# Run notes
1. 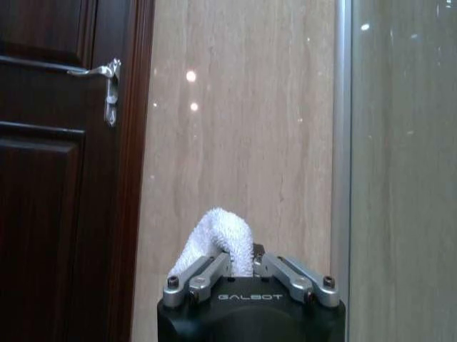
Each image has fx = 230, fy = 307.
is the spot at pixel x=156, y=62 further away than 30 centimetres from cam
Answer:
Yes.
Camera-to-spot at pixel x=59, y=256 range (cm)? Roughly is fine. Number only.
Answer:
61
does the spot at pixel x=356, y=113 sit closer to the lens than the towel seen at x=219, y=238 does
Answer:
No.
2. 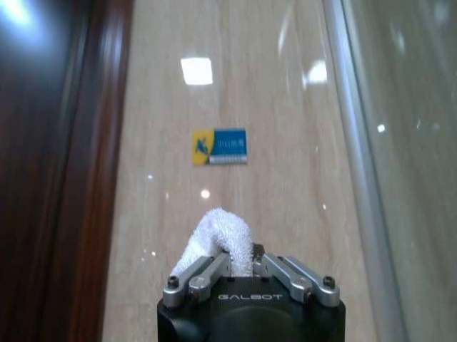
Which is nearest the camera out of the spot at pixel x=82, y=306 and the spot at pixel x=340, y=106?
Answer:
spot at pixel x=82, y=306
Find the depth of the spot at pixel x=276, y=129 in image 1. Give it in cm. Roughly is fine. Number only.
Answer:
63
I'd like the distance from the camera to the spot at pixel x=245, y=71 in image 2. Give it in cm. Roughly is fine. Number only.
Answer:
58
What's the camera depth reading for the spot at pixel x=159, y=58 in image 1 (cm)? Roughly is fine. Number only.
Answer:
58
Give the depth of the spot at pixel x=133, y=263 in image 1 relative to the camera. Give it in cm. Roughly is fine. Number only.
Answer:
52
